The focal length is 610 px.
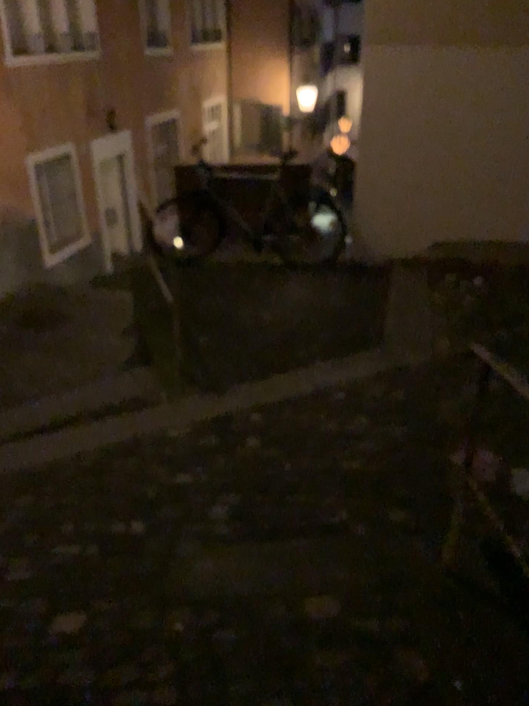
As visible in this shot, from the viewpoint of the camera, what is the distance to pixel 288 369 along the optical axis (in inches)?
151

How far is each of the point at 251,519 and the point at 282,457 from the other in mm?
526

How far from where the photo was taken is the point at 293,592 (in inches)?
76.0

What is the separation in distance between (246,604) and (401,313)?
3.00 meters

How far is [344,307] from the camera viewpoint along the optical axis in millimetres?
4832

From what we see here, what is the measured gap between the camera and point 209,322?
4692mm

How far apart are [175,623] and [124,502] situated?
0.82 m

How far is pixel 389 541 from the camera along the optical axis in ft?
7.20

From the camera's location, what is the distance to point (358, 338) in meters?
4.21

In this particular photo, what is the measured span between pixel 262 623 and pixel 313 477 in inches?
38.5

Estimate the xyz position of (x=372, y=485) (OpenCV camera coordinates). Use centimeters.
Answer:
(47, 58, 266)

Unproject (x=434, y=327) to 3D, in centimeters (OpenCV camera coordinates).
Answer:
(118, -18, 422)

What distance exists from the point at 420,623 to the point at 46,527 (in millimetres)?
1456

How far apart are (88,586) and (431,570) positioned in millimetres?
1139

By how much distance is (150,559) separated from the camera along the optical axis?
217cm

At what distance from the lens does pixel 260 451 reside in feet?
9.66

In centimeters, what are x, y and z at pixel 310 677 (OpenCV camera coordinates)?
(12, 85, 160)

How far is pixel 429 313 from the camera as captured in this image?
4.46 metres
